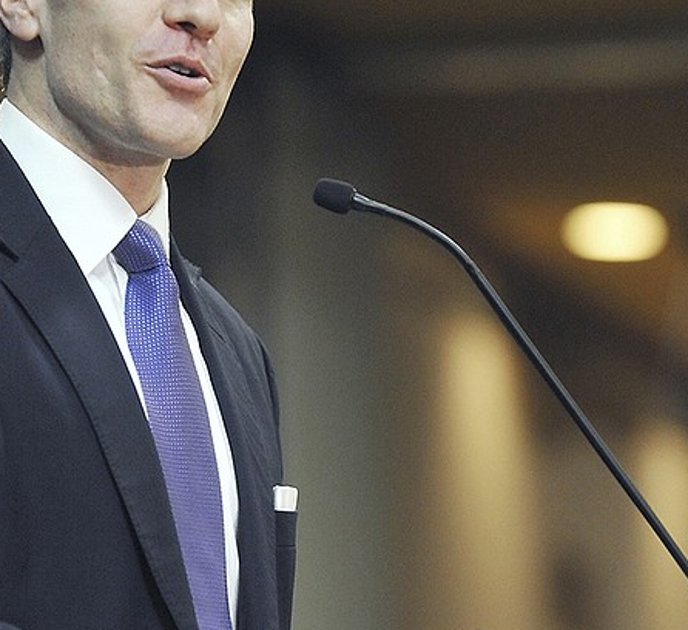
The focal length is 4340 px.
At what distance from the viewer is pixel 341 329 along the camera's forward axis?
11078 mm

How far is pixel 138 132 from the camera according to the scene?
3.95 m

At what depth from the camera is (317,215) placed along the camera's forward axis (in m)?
11.2

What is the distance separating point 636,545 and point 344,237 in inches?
45.1

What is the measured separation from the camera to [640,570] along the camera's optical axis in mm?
10716

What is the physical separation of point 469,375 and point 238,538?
7.28 metres

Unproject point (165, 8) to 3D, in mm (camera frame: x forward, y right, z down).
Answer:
(4019, -165, -284)

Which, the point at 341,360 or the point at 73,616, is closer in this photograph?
the point at 73,616

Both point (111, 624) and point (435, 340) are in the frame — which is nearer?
point (111, 624)

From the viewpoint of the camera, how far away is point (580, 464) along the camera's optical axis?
429 inches

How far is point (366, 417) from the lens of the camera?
11.0 m

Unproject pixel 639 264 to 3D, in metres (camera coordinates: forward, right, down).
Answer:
(10.95, 0.75, -0.13)

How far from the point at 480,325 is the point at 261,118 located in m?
0.78

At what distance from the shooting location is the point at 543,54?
11.3 metres

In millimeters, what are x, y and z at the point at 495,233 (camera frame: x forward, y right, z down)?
(11183, 391, -209)

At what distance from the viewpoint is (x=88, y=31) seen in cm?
402

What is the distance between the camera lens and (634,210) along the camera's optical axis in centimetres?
1101

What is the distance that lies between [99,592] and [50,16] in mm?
866

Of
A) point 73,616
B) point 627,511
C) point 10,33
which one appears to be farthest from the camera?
point 627,511

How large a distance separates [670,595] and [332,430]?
0.96 meters

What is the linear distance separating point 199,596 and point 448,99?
7874mm

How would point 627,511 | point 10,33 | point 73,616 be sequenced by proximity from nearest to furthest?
point 73,616 → point 10,33 → point 627,511
